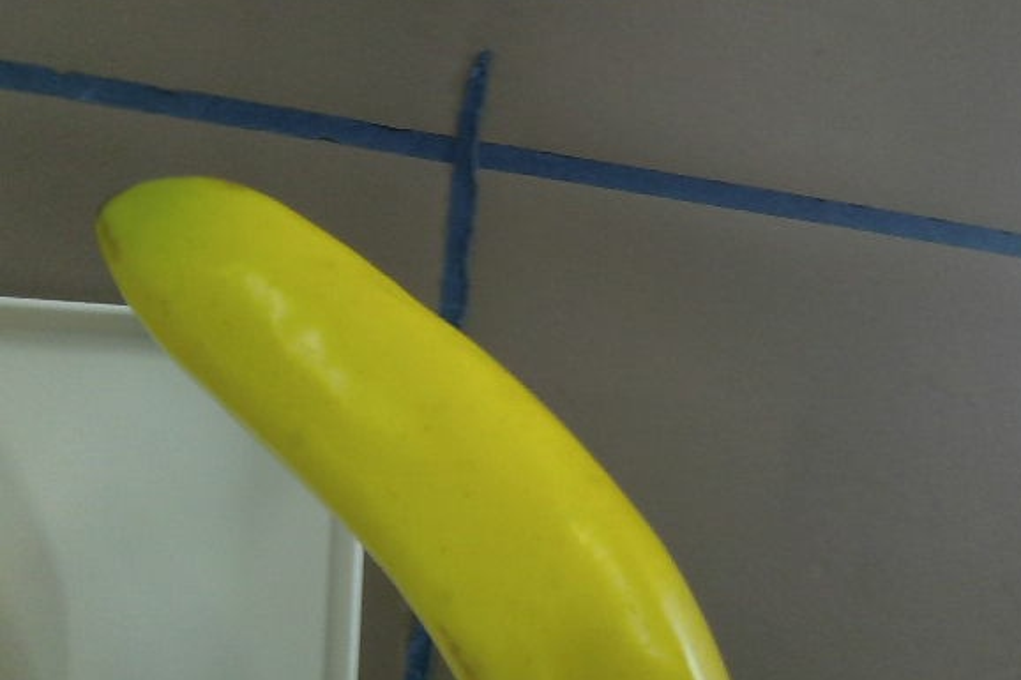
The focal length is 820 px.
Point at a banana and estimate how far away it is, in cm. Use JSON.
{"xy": [562, 619], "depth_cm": 11.5}
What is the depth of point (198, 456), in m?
0.27
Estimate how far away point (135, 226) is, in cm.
14.3
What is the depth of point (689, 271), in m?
0.31
